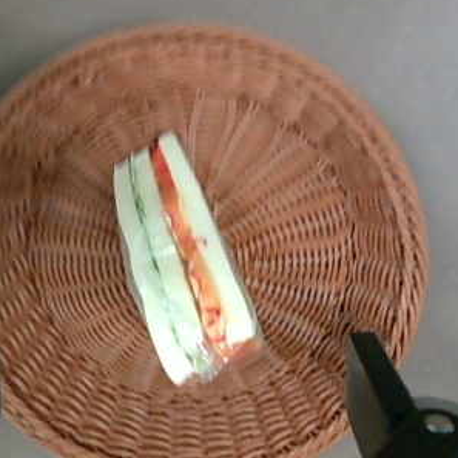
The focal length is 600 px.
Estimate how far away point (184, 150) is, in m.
0.40
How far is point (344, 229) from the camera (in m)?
0.41
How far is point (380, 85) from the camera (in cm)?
39.8
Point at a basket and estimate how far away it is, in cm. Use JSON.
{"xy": [62, 229], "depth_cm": 40.4}
